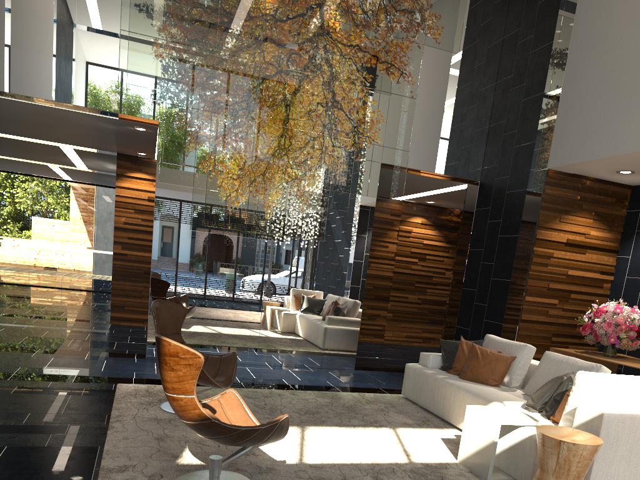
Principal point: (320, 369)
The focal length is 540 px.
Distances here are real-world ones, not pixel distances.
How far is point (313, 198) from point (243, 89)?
1.29 meters

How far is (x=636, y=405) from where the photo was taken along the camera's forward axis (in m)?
3.72

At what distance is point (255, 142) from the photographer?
224 inches

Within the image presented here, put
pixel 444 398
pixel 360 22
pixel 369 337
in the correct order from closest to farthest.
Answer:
pixel 444 398, pixel 360 22, pixel 369 337

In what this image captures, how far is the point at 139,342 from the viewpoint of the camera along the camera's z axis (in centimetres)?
785

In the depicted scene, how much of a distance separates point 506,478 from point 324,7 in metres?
5.05

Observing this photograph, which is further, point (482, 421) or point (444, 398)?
point (444, 398)

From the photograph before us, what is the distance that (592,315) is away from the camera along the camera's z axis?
6.10 m

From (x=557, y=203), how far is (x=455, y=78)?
2269mm

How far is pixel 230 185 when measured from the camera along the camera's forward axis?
572 centimetres

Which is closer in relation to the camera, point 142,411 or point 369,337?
point 142,411

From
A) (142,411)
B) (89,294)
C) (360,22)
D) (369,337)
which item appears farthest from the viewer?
(89,294)

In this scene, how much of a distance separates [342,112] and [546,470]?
14.5ft

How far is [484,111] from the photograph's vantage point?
738 centimetres

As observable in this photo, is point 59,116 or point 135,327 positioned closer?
point 59,116

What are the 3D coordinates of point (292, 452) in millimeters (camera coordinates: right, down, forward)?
(-202, 614, 3999)

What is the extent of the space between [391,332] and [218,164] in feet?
19.7

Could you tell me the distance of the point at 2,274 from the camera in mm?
14024

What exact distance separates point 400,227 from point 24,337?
22.4 feet

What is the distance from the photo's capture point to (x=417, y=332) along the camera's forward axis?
11068 mm

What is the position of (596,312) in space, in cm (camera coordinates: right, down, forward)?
(313, -65, 611)

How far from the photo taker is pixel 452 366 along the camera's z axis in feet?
18.7

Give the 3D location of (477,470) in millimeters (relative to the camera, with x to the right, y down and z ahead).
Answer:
(1160, 741, 3963)
